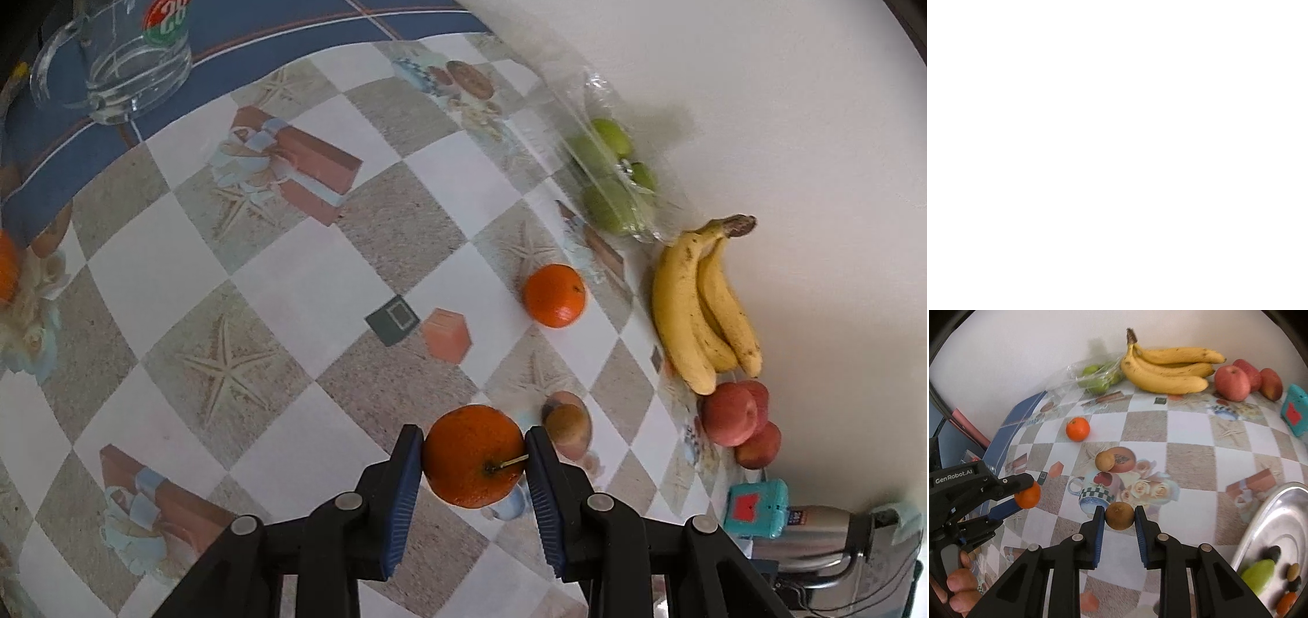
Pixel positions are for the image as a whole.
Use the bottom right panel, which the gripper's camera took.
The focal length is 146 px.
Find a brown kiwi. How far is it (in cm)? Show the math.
Pixel: (1119, 515)
Edges: (1119, 501), (1119, 530)
Size in the image = 530 - 501 = 29 px
Physical size ≈ 2.3 cm
Distance = focal length × physical size / size in the image = 146 × 2.3 / 29 = 11.6 cm
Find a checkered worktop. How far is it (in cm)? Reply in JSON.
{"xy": [1190, 433], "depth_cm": 17.8}
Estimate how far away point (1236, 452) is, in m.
0.146
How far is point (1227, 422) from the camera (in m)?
0.166
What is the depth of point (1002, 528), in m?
0.209
